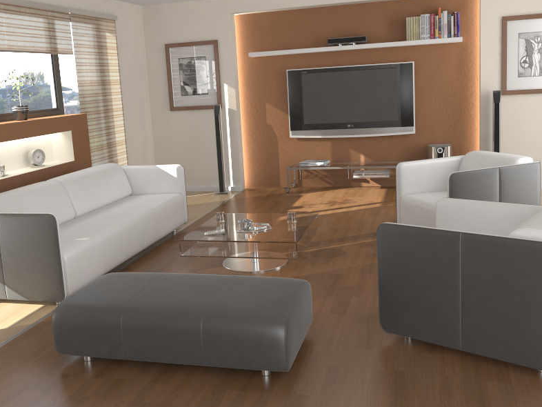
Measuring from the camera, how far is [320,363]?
3.16m

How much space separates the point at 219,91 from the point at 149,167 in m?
2.20

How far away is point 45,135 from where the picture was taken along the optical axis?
621 cm

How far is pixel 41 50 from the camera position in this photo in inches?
230

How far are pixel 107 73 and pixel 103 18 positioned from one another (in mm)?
629

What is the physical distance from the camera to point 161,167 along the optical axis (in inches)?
239

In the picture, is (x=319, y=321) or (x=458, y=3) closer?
(x=319, y=321)

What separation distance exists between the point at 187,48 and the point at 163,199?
2.94 metres

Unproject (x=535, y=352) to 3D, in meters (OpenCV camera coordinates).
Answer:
(1.21, 0.68, 2.88)

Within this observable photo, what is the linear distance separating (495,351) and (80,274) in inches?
107

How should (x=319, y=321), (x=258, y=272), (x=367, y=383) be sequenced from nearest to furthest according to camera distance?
1. (x=367, y=383)
2. (x=319, y=321)
3. (x=258, y=272)

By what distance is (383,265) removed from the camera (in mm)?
3307

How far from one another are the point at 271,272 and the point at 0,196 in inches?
82.7

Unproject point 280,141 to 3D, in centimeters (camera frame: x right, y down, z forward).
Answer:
(13, -83, 816)

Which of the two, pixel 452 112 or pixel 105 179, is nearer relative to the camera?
pixel 105 179

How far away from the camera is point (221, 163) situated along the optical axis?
7.92m

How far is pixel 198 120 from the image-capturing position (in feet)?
26.6

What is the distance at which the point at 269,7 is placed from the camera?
758 centimetres

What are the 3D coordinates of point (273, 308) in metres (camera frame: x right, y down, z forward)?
(0.01, 0.51, 3.01)

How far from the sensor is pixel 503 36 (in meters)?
6.99

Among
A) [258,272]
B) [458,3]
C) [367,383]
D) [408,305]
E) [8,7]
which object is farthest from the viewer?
[458,3]

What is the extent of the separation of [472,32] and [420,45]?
61 centimetres
